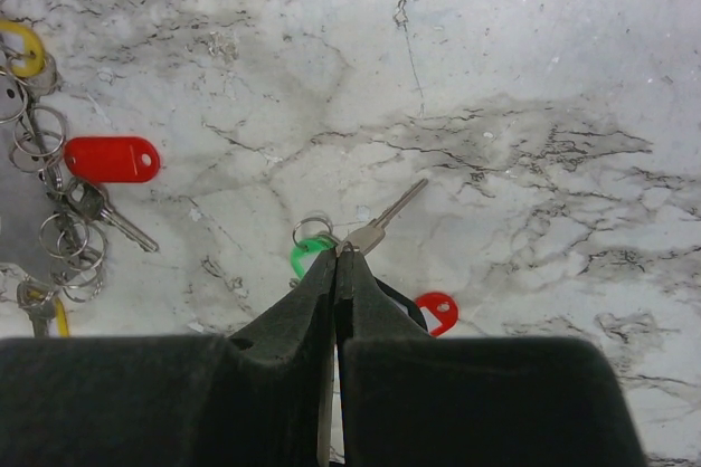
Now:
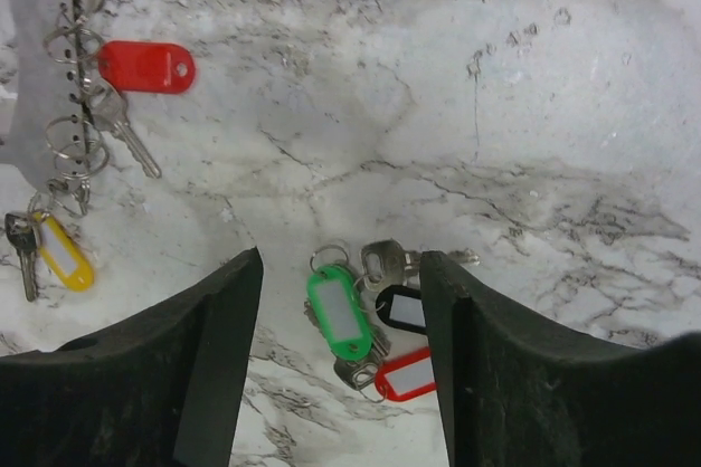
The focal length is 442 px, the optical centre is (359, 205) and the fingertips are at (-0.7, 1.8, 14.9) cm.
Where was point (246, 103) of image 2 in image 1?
[184, 101]
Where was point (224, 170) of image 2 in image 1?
[180, 171]
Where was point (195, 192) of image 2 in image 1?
[159, 198]
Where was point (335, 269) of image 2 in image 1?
[317, 241]
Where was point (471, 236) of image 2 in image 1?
[434, 189]
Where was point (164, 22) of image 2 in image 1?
[83, 34]
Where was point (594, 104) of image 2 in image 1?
[531, 30]
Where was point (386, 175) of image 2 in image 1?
[338, 145]
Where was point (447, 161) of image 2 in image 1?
[395, 119]
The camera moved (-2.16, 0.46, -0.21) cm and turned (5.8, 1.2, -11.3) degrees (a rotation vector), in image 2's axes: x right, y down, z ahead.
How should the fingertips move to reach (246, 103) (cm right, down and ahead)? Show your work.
Match in image 1: (184, 101)
Lens distortion: small
With the camera's turn undone = (184, 101) rotated by (-5.8, -1.2, 11.3) degrees = (196, 114)
Disparity in x = 196 - 246 = -50 px
Pixels from centre = 196 - 359 = -163 px
Depth = (focal length * move right - pixels from centre * move ahead) / disparity = (442 * (-2.16) - (-163) * (-0.21)) / (-50) = (-954.72 - 34.23) / (-50) = -988.95 / (-50) = 19.8 cm
Right of the camera = (x - centre x) * depth / focal length = (246 - 359) * 19.8 / 442 = -5.1 cm
Down from the camera = (y - centre y) * depth / focal length = (103 - 205) * 19.8 / 442 = -4.6 cm
Offset = (right, down, depth) - fingertips = (-5.1, -4.6, 19.8) - (-0.7, 1.8, 14.9) = (-4.4, -6.4, 4.9) cm
Would the fingertips close on that exact spot? no
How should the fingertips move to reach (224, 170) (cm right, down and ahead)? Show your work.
Match in image 1: (180, 171)
Lens distortion: small
With the camera's turn undone = (180, 171) rotated by (-5.8, -1.2, 11.3) degrees = (176, 180)
Disparity in x = 176 - 224 = -48 px
Pixels from centre = 176 - 359 = -183 px
Depth = (focal length * move right - pixels from centre * move ahead) / disparity = (442 * (-2.16) - (-183) * (-0.21)) / (-48) = (-954.72 - 38.43) / (-48) = -993.15 / (-48) = 20.7 cm
Right of the camera = (x - centre x) * depth / focal length = (224 - 359) * 20.7 / 442 = -6.3 cm
Down from the camera = (y - centre y) * depth / focal length = (170 - 205) * 20.7 / 442 = -1.6 cm
Offset = (right, down, depth) - fingertips = (-6.3, -1.6, 20.7) - (-0.7, 1.8, 14.9) = (-5.6, -3.4, 5.8) cm
Would the fingertips close on that exact spot? no
